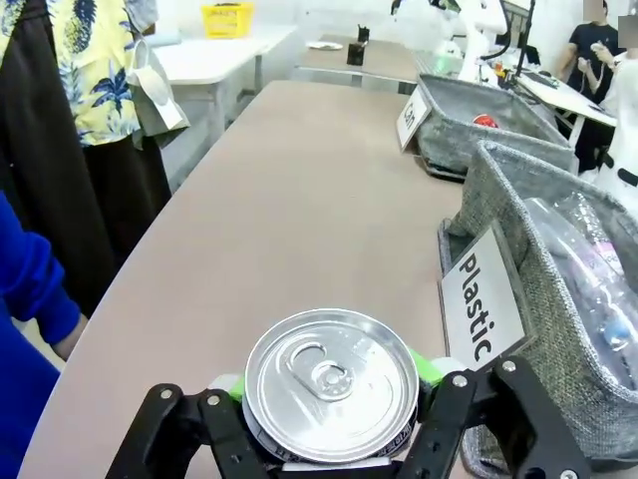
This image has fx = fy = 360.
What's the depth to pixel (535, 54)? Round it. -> About 206cm from the camera.
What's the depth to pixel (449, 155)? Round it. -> About 45cm from the camera.
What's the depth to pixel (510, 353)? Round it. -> About 20cm from the camera.
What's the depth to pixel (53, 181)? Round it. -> About 39cm from the camera.
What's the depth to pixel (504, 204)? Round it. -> About 24cm from the camera.
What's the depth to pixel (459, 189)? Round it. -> About 46cm from the camera.
